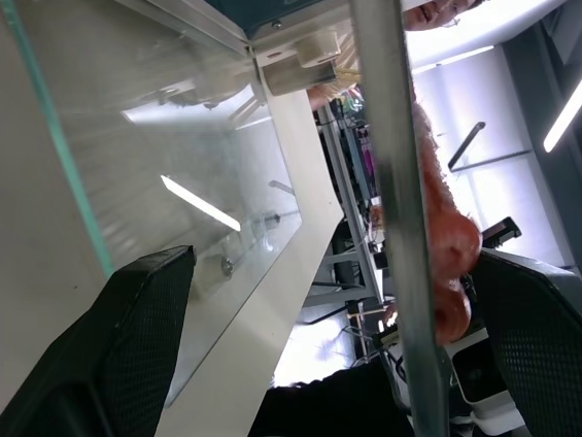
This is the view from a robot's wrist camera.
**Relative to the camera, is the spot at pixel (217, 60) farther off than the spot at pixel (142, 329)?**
yes

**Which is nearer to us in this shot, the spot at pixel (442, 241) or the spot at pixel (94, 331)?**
the spot at pixel (94, 331)

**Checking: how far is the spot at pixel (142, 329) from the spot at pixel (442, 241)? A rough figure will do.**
61 mm

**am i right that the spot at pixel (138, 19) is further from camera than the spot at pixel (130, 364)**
yes

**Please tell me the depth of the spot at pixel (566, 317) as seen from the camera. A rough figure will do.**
62 mm

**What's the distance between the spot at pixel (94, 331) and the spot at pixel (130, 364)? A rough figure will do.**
8 mm

